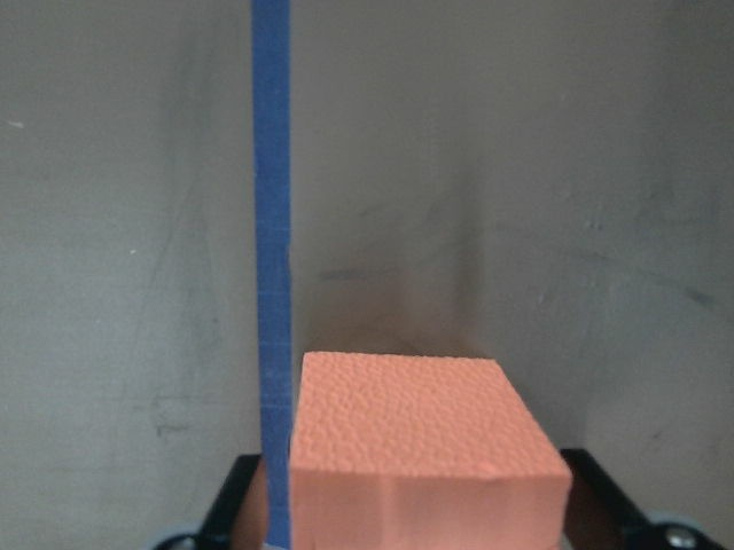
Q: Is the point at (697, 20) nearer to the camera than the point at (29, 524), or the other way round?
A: The point at (697, 20).
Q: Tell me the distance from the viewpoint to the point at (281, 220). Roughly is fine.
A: 0.15 m.
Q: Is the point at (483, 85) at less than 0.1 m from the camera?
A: No.
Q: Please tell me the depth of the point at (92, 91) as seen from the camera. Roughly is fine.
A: 0.14 m.
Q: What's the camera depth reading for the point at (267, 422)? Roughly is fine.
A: 0.17 m.
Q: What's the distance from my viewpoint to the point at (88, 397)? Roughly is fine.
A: 0.16 m.
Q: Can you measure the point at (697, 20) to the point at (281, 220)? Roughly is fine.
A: 0.13 m.
